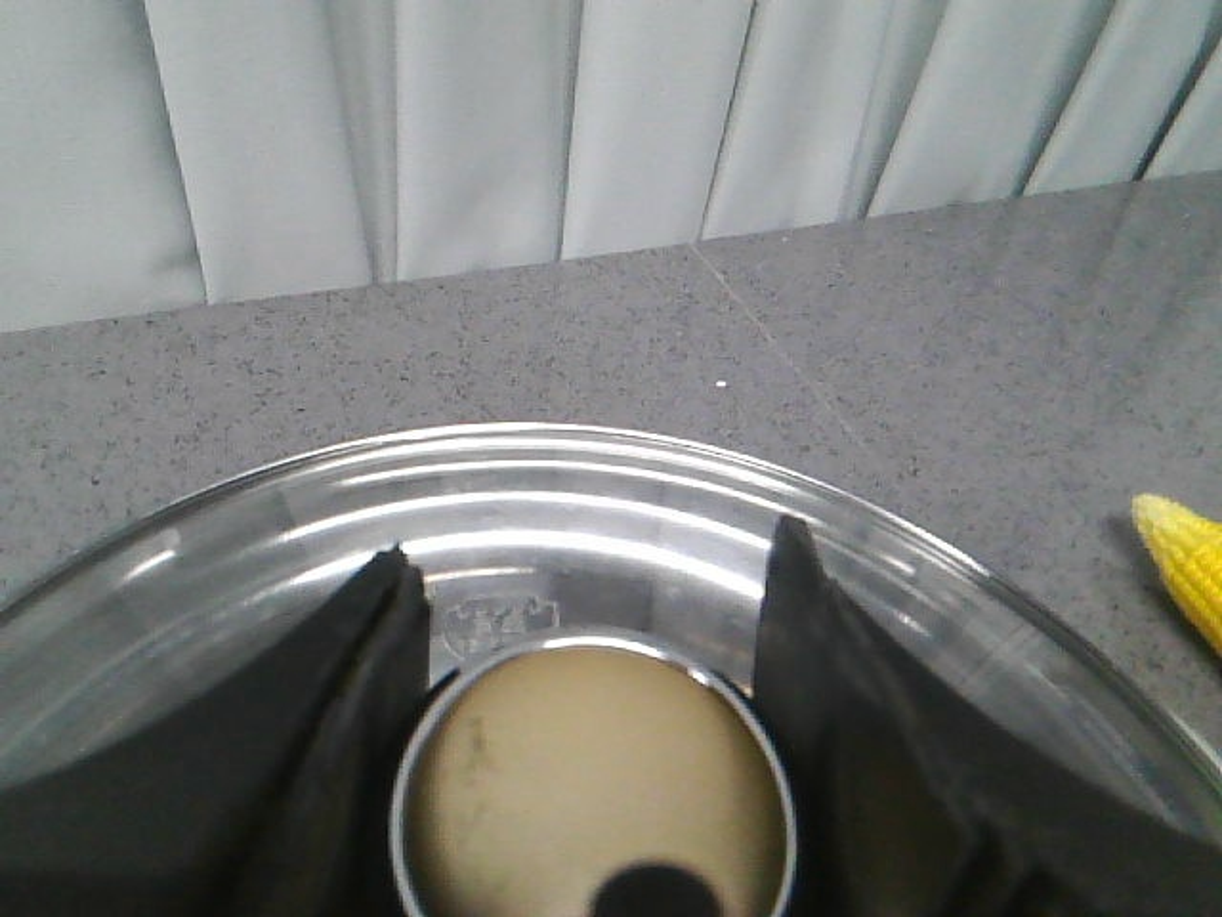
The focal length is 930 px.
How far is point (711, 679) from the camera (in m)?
0.105
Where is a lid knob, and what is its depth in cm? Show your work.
Position in the image: (594, 791)
Endpoints: (398, 773), (783, 773)
Apparent span = 783 − 398 = 385 px
Physical span ≈ 4.0 cm
Depth = focal length × physical span / apparent span = 930 × 4.0 / 385 = 9.7 cm
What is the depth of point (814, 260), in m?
0.576
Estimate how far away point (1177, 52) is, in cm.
64.2
